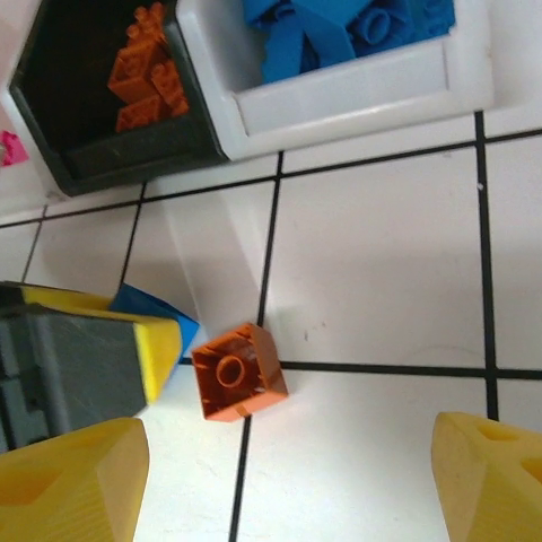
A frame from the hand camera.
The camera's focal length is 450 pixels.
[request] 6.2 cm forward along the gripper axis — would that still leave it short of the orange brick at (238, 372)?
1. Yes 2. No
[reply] 1
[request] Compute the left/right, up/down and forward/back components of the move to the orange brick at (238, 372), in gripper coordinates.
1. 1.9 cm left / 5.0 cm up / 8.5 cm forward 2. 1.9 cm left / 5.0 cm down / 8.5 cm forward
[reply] 2
